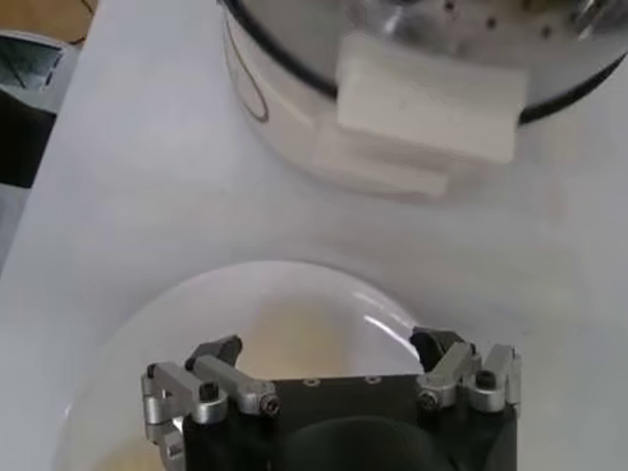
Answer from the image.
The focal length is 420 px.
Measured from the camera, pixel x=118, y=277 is 34.2 cm away.
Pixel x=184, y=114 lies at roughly 38.4 cm from the camera.
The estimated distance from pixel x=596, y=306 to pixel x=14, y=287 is 50.5 cm.
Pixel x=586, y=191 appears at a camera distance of 41.7 cm.
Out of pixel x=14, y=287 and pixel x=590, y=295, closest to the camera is pixel x=14, y=287.
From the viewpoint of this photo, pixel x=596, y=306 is 39.0 cm away.
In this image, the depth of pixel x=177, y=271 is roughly 35.0 cm.
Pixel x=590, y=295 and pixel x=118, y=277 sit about 42.1 cm from each other.
